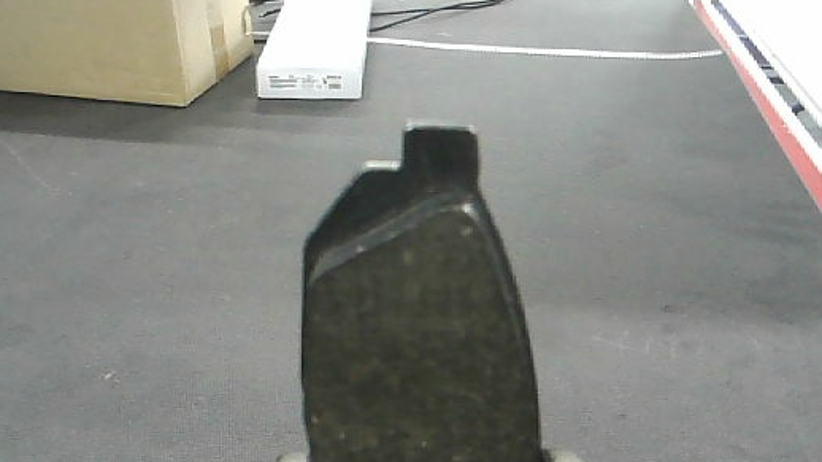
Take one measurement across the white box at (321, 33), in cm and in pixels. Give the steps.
True size ~ 13.6 cm
Edge pixels: (271, 32), (365, 35)
Size in the image = sqrt((365 - 271)**2 + (35 - 32)**2) = 94 px
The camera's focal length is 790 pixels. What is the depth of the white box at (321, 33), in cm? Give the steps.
Distance from the camera = focal length * true size / size in the image = 790 * 13.6 / 94 = 114.3 cm
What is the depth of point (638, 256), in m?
0.74
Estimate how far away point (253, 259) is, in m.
0.72
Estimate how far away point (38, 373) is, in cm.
58.5
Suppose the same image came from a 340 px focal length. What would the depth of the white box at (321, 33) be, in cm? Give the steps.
Distance from the camera = focal length * true size / size in the image = 340 * 13.6 / 94 = 49.2 cm
